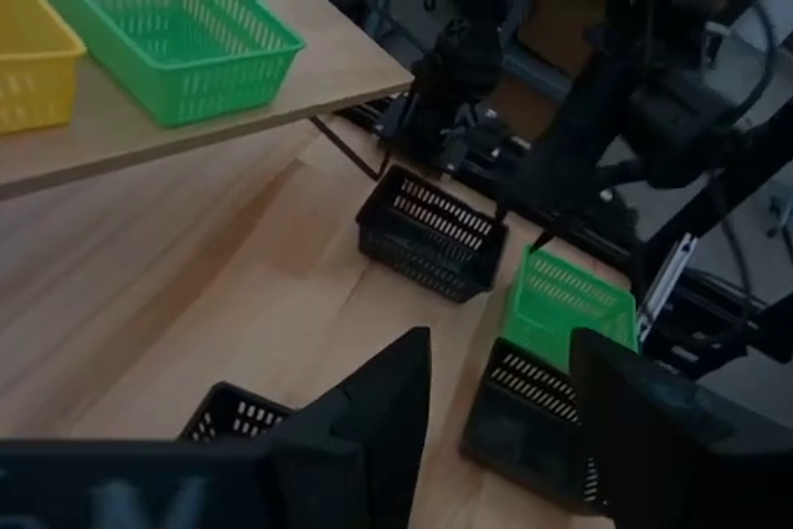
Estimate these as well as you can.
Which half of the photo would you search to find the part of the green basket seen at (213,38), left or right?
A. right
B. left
B. left
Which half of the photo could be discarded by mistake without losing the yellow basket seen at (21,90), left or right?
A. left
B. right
B. right
